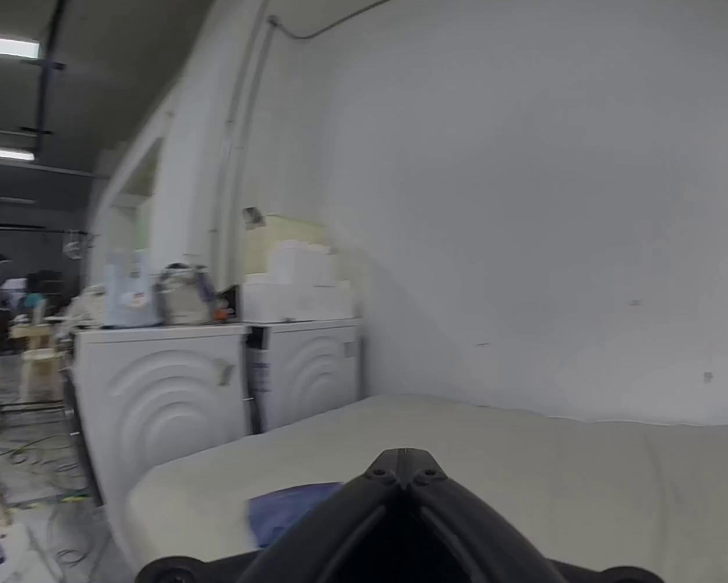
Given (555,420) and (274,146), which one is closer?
(555,420)

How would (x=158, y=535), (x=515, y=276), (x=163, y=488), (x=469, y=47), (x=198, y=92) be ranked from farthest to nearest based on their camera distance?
(x=198, y=92)
(x=469, y=47)
(x=515, y=276)
(x=163, y=488)
(x=158, y=535)

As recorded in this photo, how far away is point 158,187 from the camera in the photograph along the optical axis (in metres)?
2.193

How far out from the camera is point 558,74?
45.34 inches

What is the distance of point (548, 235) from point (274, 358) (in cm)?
117.8

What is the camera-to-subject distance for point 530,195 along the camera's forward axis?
4.073ft

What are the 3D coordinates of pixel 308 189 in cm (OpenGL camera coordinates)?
(-35.9, 64.5, -203.7)

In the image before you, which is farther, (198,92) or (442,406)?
(198,92)

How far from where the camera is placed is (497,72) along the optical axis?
4.395ft

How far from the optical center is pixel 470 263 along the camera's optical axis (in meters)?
1.398

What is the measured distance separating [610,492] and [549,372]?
71.0 centimetres

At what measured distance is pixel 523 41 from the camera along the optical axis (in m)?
1.249

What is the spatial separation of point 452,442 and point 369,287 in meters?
0.997

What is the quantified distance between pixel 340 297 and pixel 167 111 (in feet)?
8.368

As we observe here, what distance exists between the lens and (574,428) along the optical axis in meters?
0.900

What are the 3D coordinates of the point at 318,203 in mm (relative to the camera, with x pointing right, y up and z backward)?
(-287, 540, -1983)

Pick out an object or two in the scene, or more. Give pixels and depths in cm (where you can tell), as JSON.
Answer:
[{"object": "shirt", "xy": [292, 500], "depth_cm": 57.3}, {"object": "floor", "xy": [19, 448]}]

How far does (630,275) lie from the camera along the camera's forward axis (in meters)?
0.978
